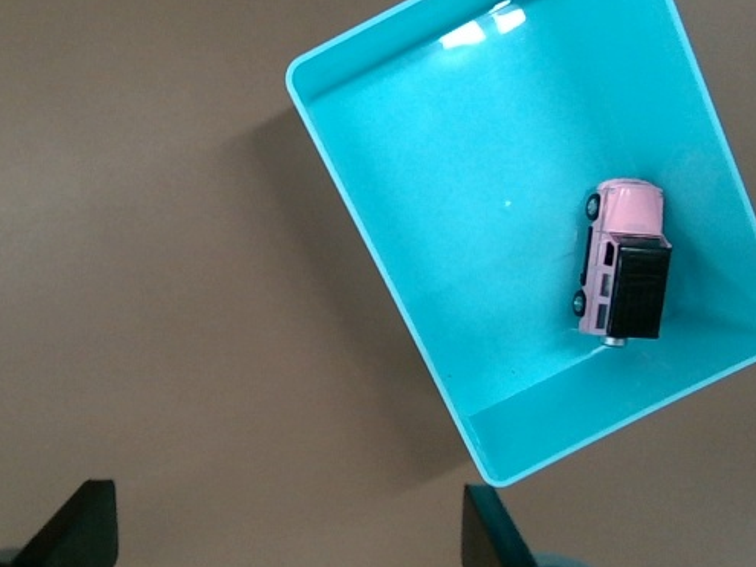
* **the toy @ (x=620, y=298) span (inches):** 4.7
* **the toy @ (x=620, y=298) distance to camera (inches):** 16.0
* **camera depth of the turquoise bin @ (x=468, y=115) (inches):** 17.0
